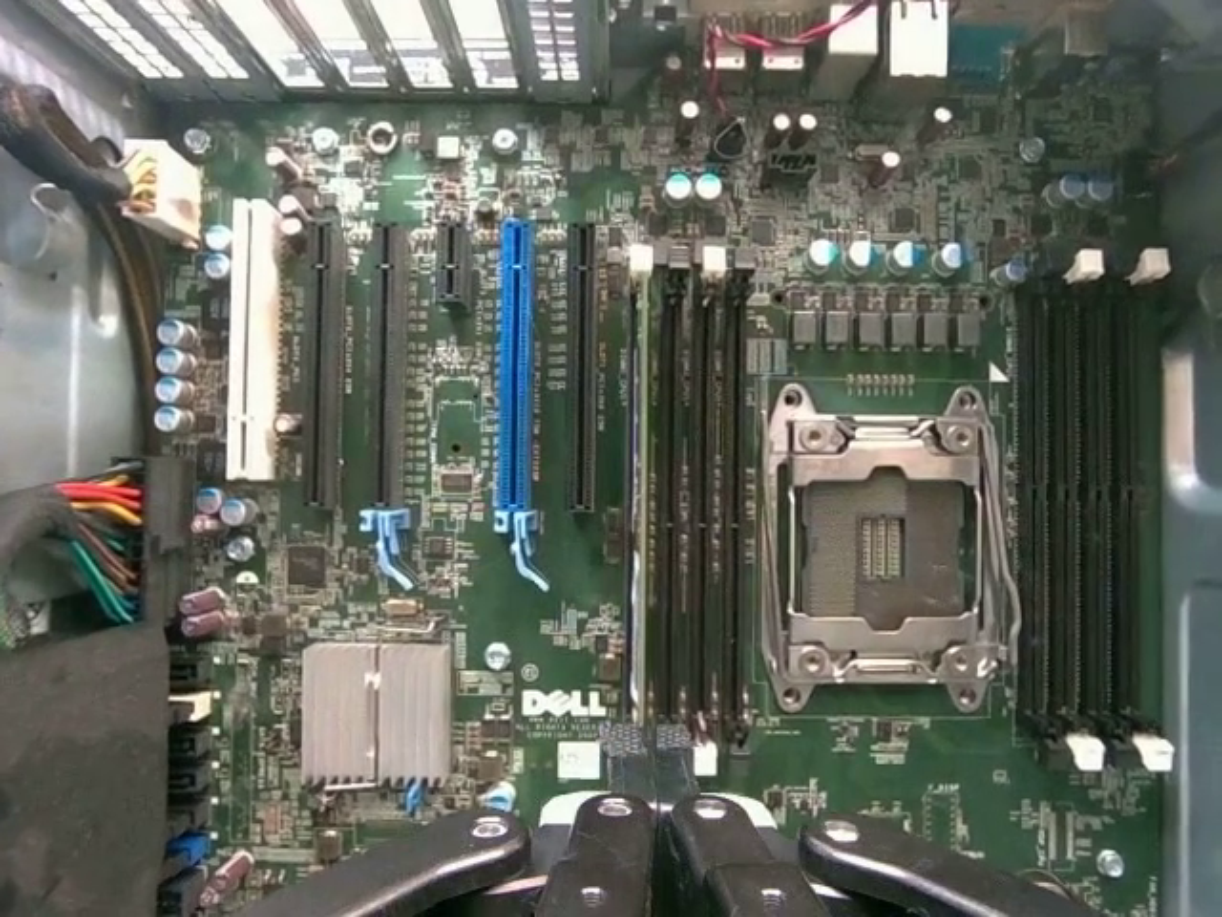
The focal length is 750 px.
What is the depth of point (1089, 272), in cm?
22.4
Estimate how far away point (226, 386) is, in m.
0.242
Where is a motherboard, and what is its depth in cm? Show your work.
Location: (690, 409)
Endpoints: (199, 491), (1154, 491)
Span in the image = 1154 - 199 = 955 px
True span ≈ 30.5 cm
Distance from the camera = focal length * true span / span in the image = 750 * 30.5 / 955 = 24.0 cm
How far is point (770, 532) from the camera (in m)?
0.235
